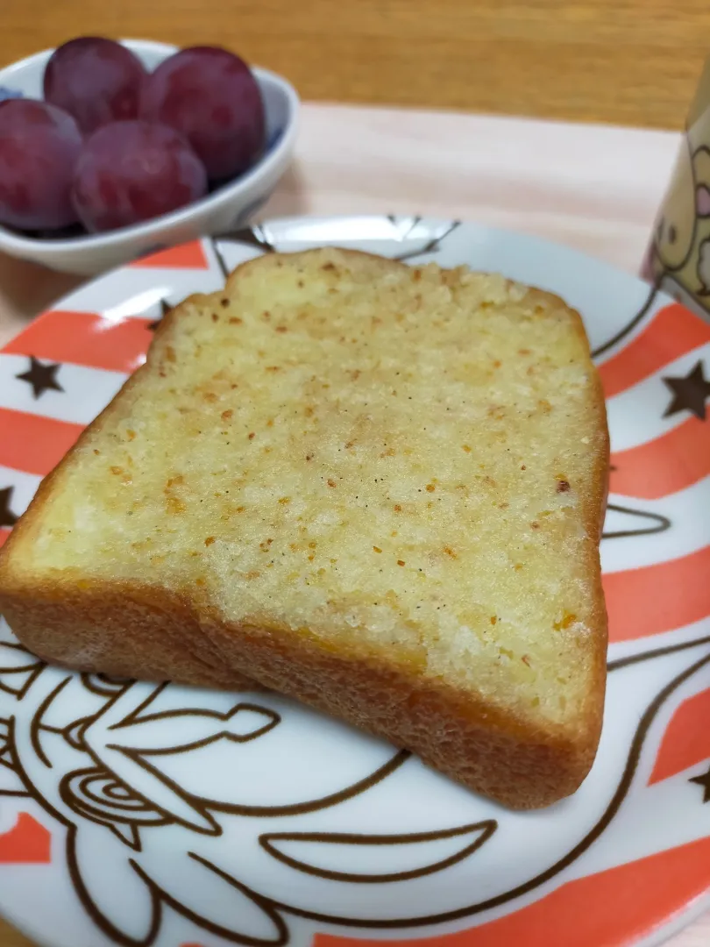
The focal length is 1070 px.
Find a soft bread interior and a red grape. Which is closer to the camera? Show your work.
Soft bread interior: pixel (361, 477), depth: about 20.9 cm
Red grape: pixel (209, 107), depth: about 26.0 cm
Comparison: 20.9 < 26.0
Closer: soft bread interior
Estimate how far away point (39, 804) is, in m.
0.191
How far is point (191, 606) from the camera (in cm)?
19.9
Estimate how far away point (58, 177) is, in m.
0.252
